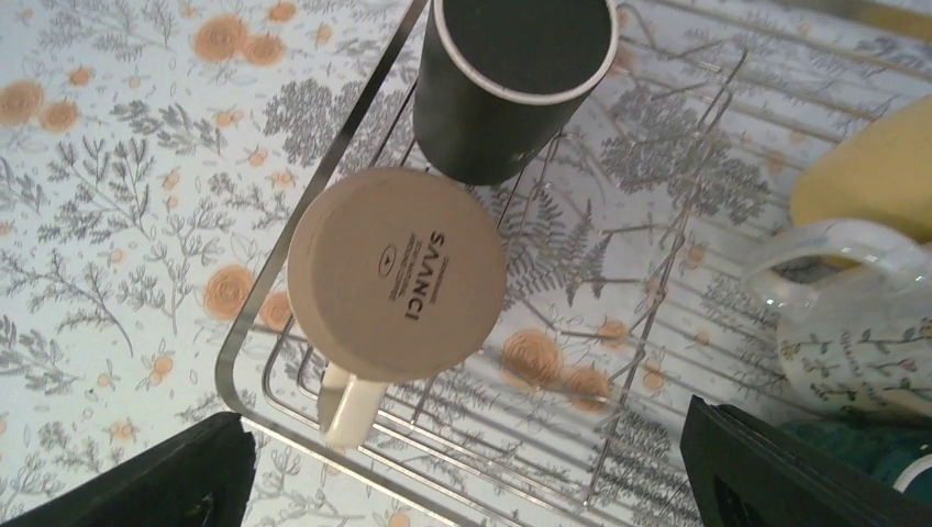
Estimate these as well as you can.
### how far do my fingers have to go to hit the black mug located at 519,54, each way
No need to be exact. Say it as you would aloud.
Right two centimetres, up seven centimetres, forward fourteen centimetres

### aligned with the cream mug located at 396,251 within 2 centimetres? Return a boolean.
False

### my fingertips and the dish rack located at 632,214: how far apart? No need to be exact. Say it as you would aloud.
Twenty-seven centimetres

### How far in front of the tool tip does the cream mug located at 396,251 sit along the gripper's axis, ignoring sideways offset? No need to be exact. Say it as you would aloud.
Ten centimetres

